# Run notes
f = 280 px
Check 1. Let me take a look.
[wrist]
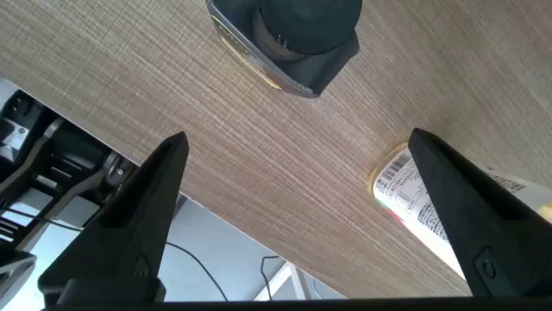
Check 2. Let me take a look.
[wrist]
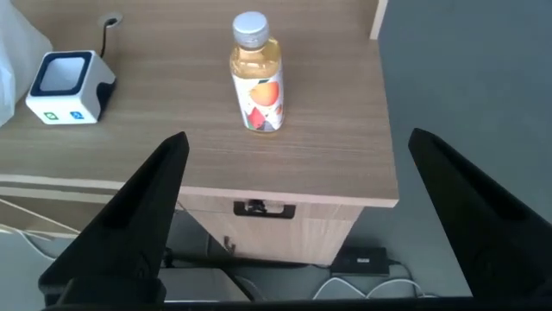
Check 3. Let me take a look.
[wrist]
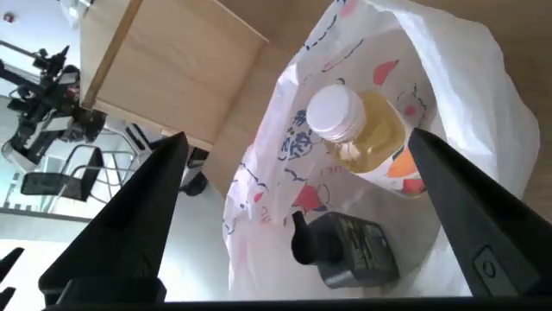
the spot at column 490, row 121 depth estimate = 0.179 meters
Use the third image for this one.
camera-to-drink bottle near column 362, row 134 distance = 0.209 meters
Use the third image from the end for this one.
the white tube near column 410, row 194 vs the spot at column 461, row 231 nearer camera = The spot at column 461, row 231
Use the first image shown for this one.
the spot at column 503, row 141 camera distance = 0.265 meters
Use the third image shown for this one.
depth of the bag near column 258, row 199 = 0.273 meters
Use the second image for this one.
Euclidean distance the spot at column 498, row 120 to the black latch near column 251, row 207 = 1.403 meters
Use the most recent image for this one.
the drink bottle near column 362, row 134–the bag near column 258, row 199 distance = 0.118 meters
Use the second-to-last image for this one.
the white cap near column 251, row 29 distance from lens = 0.307 meters
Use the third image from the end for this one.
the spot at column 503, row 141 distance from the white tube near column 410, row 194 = 0.144 meters
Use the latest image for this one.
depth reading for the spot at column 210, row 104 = 0.637 meters
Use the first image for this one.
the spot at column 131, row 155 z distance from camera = 0.216 meters
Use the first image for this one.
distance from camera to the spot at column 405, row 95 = 0.238 meters
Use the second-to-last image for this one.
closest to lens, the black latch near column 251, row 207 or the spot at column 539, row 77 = The black latch near column 251, row 207
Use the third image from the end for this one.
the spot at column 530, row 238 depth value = 0.069 meters
